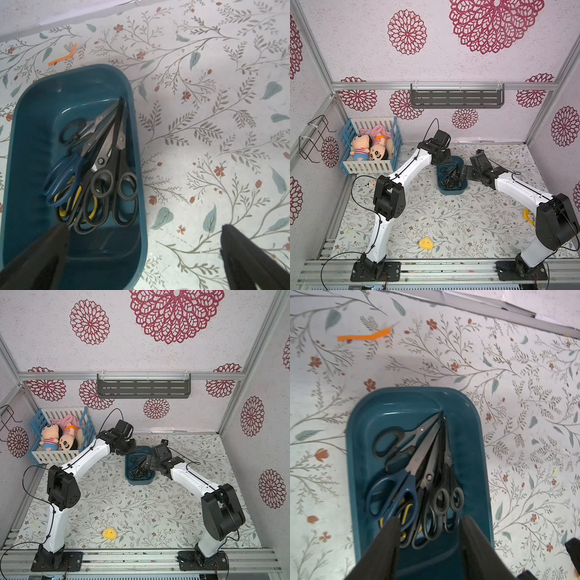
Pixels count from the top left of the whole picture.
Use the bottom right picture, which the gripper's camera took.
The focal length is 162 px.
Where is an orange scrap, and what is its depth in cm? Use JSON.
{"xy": [363, 337], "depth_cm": 21.8}
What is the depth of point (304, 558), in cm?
18.5
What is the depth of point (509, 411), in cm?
29.6
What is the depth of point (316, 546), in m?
0.189
